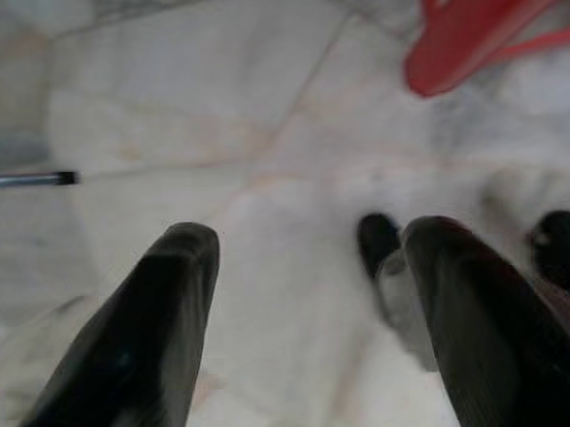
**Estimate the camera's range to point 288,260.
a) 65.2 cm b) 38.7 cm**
a)

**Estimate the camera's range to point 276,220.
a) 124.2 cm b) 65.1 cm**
b)

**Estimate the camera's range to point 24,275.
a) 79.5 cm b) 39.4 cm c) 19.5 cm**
a)

